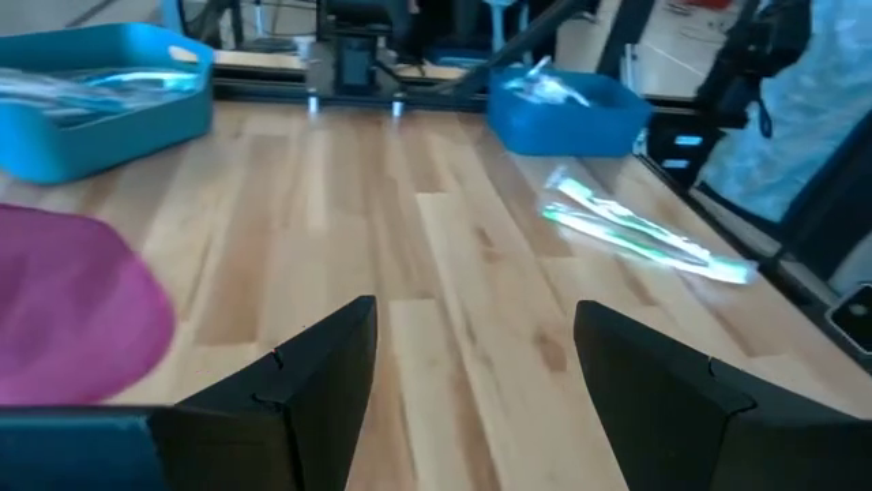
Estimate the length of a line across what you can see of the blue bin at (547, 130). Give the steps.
Physical span ≈ 20.0 cm
Edges: (488, 109), (648, 120)
Apparent span = √((648 − 488)² + (120 − 109)²) = 160 px
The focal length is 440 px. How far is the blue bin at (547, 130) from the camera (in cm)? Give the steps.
Distance from the camera = focal length × physical span ÷ apparent span = 440 × 20.0 ÷ 160 = 55.0 cm
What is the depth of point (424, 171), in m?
0.482
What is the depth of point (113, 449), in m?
0.035
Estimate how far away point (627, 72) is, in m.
0.610
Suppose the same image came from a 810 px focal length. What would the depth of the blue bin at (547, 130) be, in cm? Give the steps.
Distance from the camera = focal length × physical span ÷ apparent span = 810 × 20.0 ÷ 160 = 101.2 cm
